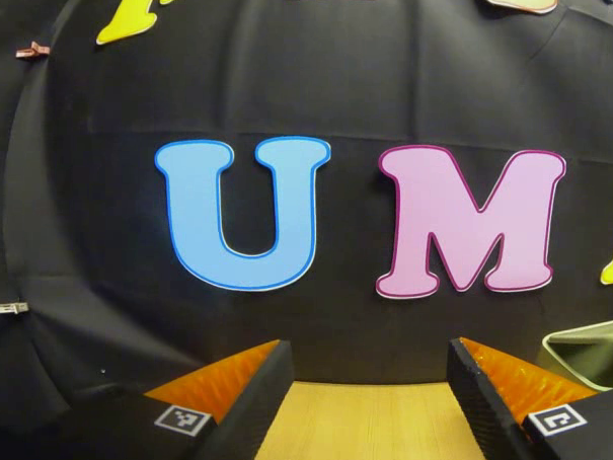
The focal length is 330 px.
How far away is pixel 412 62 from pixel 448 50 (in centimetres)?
7.3

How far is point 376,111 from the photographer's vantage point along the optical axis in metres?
0.48

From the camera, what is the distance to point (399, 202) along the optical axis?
49.8 centimetres

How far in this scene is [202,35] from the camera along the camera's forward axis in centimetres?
50.0

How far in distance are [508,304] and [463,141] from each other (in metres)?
0.35

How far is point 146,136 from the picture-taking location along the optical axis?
553 mm

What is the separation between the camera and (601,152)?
40.6 cm

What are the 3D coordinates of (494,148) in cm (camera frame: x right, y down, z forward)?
(31.1, -15.1, 45.9)

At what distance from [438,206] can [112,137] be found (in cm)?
65.0

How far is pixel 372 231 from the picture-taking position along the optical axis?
1.696 ft

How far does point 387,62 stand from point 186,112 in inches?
14.52

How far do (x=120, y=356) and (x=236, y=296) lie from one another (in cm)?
45.0

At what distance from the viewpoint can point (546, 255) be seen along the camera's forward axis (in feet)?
1.53

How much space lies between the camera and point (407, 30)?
0.44 metres

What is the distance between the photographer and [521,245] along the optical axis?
0.48m

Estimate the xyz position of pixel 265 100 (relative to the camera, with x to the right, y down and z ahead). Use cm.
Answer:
(-7.5, -24.2, 50.5)

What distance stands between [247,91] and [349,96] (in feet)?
0.58

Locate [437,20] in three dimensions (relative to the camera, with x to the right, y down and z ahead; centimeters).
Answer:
(21.6, -42.1, 42.8)

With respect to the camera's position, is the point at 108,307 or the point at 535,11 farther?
the point at 108,307

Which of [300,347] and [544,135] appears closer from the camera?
[544,135]

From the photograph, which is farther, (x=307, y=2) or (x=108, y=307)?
(x=108, y=307)
